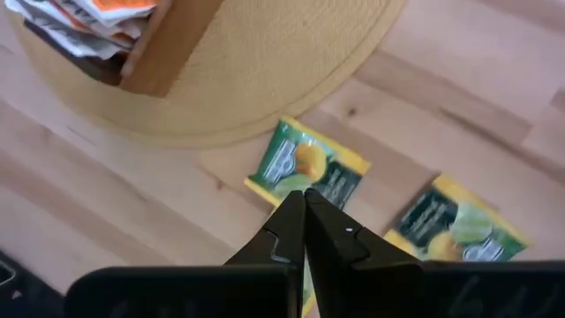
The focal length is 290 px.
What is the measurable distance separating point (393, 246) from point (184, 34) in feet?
0.69

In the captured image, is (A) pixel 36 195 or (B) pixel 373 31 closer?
(B) pixel 373 31

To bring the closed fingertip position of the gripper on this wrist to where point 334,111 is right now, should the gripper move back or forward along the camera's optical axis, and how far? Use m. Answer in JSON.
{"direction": "forward", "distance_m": 0.117}

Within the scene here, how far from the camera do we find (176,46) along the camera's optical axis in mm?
214

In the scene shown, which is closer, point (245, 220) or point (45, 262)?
point (245, 220)

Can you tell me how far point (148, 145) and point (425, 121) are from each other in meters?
0.23

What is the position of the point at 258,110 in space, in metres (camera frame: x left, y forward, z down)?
(0.019, 0.231, -0.037)

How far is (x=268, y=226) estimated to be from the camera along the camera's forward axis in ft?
0.25

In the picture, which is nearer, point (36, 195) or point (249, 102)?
point (249, 102)

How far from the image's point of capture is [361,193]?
22.6cm

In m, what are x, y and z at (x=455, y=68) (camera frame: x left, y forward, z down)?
(-0.126, 0.208, -0.065)

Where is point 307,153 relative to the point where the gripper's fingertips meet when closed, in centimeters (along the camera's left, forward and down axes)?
(-1.0, 11.7, -2.2)

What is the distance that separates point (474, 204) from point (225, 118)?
0.20 meters

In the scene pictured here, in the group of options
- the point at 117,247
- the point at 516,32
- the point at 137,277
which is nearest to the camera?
the point at 137,277

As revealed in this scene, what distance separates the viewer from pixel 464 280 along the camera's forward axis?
0.118 feet

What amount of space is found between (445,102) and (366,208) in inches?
3.86

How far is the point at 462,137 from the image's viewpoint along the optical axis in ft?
0.69

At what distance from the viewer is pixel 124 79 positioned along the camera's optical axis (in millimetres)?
192

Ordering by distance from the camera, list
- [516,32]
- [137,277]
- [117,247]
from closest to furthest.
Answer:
1. [137,277]
2. [516,32]
3. [117,247]

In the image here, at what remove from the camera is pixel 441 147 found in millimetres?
215

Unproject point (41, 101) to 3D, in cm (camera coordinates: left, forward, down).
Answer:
(22.3, 26.5, -5.3)

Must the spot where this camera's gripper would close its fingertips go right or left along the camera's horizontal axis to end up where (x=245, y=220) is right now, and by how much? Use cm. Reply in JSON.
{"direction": "left", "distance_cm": 4.0}

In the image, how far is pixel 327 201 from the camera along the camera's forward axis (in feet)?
0.31

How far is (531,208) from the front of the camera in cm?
20.6

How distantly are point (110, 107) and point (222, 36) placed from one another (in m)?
0.12

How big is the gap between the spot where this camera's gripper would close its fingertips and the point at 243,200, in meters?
0.14

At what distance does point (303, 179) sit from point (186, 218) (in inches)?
4.27
